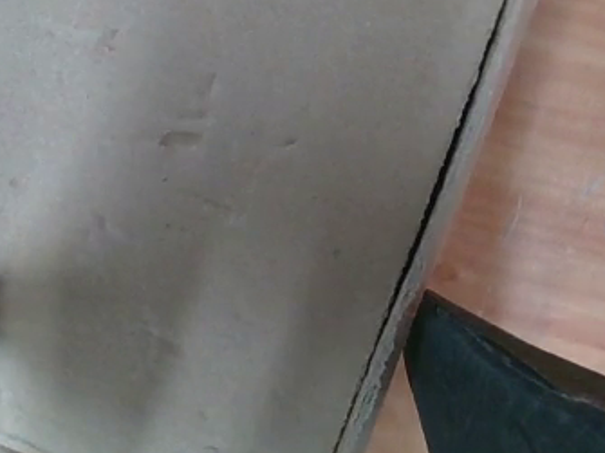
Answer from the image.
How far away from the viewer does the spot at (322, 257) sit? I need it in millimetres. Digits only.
168
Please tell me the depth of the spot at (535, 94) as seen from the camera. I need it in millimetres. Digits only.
182
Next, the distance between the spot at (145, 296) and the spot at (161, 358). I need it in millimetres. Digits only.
16
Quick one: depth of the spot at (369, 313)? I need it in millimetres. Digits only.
170
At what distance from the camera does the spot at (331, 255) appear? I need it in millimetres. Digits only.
168
